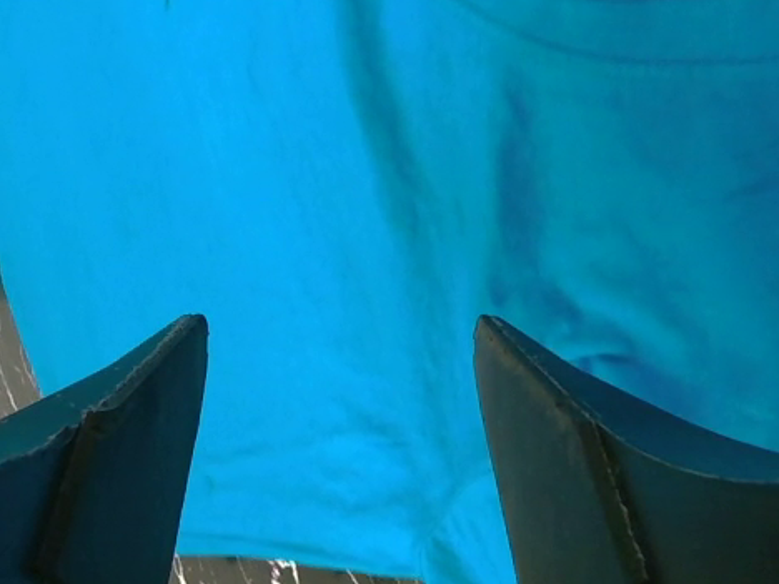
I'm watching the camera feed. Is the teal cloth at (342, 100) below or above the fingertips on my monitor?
Above.
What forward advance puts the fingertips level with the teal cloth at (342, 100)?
Approximately 12.2 cm.
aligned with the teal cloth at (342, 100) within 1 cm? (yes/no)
No.
